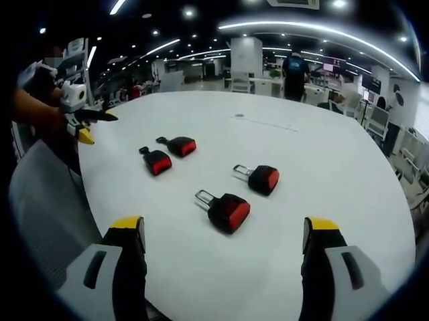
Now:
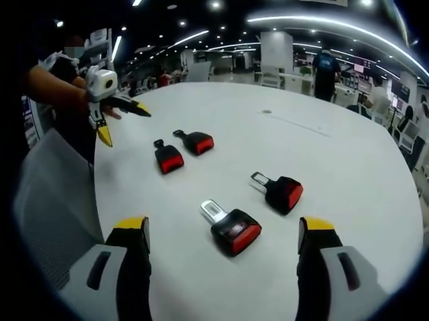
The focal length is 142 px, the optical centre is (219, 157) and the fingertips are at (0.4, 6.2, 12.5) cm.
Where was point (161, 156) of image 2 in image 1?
[151, 159]
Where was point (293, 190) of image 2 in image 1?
[270, 175]
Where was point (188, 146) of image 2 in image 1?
[172, 150]
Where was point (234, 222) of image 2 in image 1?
[226, 203]
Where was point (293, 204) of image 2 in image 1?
[272, 186]
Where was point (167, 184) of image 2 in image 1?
[159, 183]
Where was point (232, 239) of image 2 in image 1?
[228, 215]
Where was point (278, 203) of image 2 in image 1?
[260, 187]
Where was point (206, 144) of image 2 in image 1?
[189, 146]
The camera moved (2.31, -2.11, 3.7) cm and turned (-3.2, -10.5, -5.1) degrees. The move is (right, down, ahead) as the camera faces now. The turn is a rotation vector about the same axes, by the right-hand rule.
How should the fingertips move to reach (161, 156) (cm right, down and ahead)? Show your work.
Match in image 1: (151, 159)
Lens distortion: too large to triangulate
Depth by eye ≈ 27.8 cm
Right of the camera ≈ -11.9 cm
Down from the camera ≈ -0.3 cm
From the fingertips = (right, down, depth) - fingertips = (-11.9, -0.3, 27.8) - (0.4, 6.2, 12.5) = (-12.3, -6.5, 15.3) cm
Between the fingers? no
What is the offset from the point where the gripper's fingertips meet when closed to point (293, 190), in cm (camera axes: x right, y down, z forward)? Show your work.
Match in image 1: (270, 175)
Lens distortion: too large to triangulate
Depth by eye ≈ 18.3 cm
Right of the camera ≈ 10.8 cm
Down from the camera ≈ 4.9 cm
From the fingertips = (right, down, depth) - fingertips = (10.8, 4.9, 18.3) - (0.4, 6.2, 12.5) = (10.4, -1.3, 5.8) cm
Between the fingers? no
